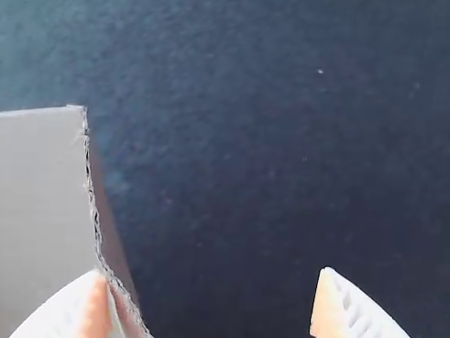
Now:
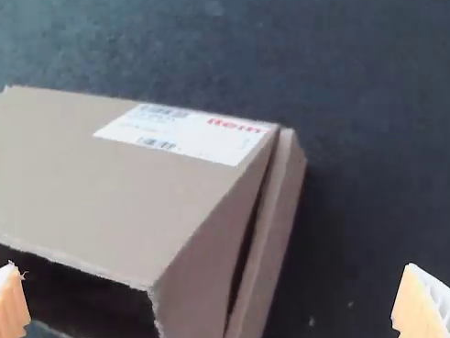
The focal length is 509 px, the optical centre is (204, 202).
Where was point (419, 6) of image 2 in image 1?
[370, 142]
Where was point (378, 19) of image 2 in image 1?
[318, 169]
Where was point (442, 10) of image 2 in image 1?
[400, 142]
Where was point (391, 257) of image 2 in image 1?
out of view
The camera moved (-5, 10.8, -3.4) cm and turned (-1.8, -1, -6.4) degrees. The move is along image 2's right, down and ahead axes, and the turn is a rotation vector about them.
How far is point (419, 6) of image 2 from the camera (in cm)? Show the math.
Same point in image 1: (370, 142)
Lens distortion: too large to triangulate
Depth by eye ≈ 30.3 cm
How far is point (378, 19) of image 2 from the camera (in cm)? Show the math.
Same point in image 1: (318, 169)
Lens distortion: too large to triangulate
Depth by eye ≈ 31.2 cm
